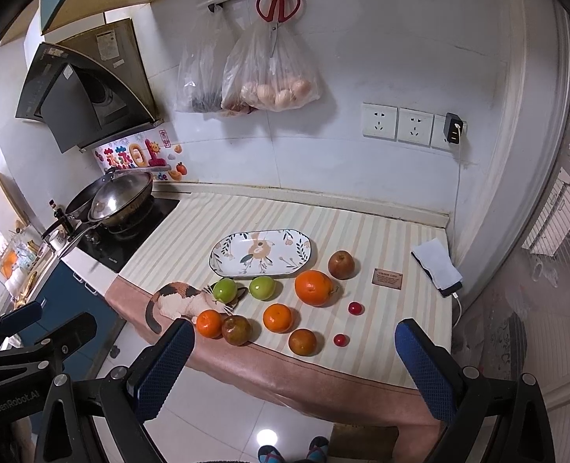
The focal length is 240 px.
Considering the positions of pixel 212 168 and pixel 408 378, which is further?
pixel 212 168

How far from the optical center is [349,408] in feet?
1.115

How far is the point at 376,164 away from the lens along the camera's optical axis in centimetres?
61.2

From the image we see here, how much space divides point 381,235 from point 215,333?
502mm

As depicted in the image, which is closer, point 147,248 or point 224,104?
point 224,104

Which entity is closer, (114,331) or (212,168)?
(212,168)

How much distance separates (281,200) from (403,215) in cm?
40.4

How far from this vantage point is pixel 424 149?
516 mm

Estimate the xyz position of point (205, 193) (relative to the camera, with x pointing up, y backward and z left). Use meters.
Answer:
(0.157, -0.945, 0.323)

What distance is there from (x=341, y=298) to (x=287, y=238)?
0.232 metres

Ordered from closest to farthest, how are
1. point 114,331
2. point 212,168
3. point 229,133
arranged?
1. point 229,133
2. point 212,168
3. point 114,331

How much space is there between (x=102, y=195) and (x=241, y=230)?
58.8 centimetres

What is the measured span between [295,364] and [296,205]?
508 millimetres

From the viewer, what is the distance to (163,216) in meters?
0.887

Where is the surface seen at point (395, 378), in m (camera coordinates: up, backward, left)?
(-0.279, -0.365, -0.211)

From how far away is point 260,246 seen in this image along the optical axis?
0.668 meters

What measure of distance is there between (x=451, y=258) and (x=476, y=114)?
412 mm

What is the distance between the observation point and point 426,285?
504mm

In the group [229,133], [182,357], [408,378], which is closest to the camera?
[182,357]

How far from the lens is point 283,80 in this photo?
47.1 cm

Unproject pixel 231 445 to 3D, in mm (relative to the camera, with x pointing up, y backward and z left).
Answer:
(-1031, -812, 280)

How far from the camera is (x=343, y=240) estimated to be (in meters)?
0.653

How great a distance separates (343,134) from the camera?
590 millimetres
